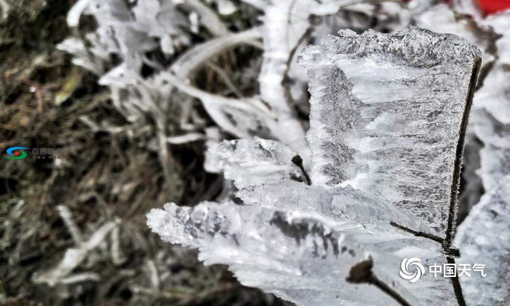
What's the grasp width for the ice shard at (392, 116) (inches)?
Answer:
Approximately 2.5 in.
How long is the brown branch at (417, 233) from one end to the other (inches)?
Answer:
It comes to about 0.8 in.
